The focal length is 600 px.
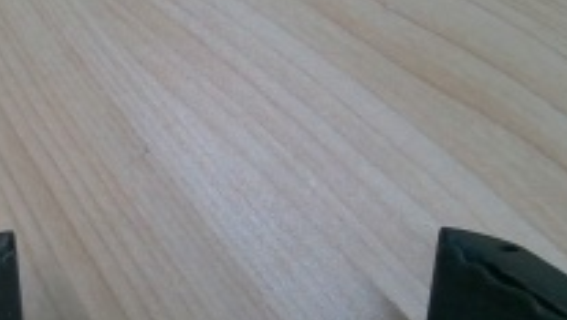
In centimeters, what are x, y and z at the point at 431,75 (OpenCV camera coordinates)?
(3.2, -1.9, 14.5)

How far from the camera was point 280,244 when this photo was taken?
0.11 meters

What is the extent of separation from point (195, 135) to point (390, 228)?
43mm

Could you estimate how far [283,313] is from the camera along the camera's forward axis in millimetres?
105

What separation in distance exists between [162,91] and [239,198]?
3.2 centimetres

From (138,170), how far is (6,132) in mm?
30

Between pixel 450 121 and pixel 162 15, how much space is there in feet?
0.23

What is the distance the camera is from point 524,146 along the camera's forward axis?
136 millimetres

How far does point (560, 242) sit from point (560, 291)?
0.176 feet

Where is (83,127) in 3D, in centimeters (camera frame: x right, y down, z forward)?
(-4.2, -0.7, 12.2)

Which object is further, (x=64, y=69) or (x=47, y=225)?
(x=64, y=69)

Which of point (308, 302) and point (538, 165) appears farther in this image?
point (538, 165)

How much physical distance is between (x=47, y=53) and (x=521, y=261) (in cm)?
10.6

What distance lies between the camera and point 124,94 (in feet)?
0.42

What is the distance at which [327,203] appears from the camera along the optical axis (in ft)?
0.39

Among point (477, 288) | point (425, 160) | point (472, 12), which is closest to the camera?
point (477, 288)

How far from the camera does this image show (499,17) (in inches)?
6.28

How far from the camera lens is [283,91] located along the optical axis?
0.445ft

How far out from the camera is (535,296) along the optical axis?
72 millimetres

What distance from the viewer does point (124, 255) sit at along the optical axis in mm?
106

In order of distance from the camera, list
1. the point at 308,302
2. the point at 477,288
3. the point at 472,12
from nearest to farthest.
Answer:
the point at 477,288 → the point at 308,302 → the point at 472,12

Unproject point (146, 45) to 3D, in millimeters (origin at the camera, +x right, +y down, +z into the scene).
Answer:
(-32, -27, 138)

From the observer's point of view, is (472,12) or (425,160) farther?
(472,12)
